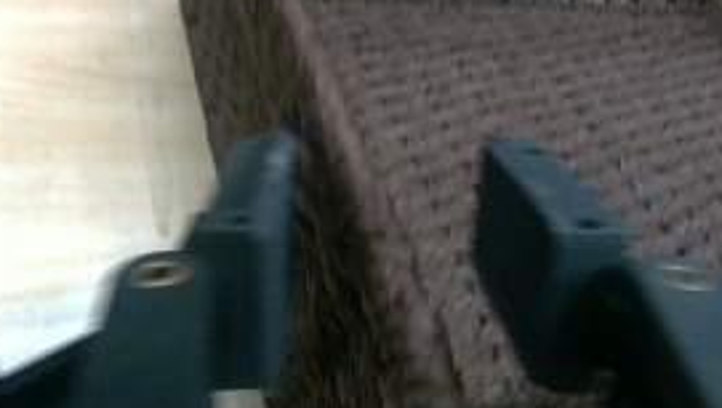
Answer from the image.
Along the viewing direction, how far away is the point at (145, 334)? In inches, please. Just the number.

2.4

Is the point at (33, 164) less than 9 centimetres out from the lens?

No

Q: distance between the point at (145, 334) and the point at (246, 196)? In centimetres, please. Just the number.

2.9

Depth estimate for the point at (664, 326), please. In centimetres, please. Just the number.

6.5

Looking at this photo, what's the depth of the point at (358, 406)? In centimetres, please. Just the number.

9.1

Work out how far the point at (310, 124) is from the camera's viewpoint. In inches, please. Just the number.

4.0

